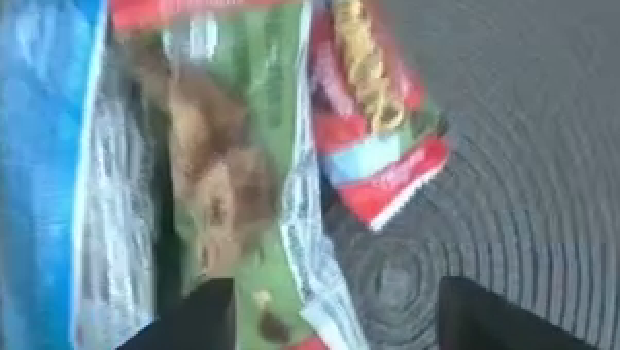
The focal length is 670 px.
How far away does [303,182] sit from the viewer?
0.482ft

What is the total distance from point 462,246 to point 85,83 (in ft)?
0.383

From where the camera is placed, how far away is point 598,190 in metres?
0.220

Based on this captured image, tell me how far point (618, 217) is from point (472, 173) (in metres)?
0.060

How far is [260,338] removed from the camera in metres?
0.145

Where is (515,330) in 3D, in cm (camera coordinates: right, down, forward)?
(2.6, 2.0, 8.6)

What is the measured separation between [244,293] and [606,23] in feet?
0.524

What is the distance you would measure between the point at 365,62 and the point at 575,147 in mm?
98

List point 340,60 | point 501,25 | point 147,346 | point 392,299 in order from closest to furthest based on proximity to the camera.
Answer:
point 147,346
point 340,60
point 392,299
point 501,25

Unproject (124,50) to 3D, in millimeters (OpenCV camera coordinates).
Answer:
(-37, -25, 132)

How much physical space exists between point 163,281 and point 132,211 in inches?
0.63

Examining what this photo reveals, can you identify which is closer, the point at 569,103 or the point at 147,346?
the point at 147,346

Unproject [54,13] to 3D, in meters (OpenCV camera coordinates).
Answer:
(-0.051, -0.032, 0.130)

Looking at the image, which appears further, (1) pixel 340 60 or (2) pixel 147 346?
(1) pixel 340 60

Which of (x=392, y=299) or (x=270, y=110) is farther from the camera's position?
(x=392, y=299)

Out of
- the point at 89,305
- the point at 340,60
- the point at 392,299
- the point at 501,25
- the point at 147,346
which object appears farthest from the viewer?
the point at 501,25

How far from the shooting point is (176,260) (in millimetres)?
140

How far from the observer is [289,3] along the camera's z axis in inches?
5.47

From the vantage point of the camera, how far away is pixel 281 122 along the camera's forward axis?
14.2 centimetres

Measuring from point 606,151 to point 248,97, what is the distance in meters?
0.139

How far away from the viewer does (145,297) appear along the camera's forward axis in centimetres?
13.4

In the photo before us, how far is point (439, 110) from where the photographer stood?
0.642 ft

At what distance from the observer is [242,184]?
139mm
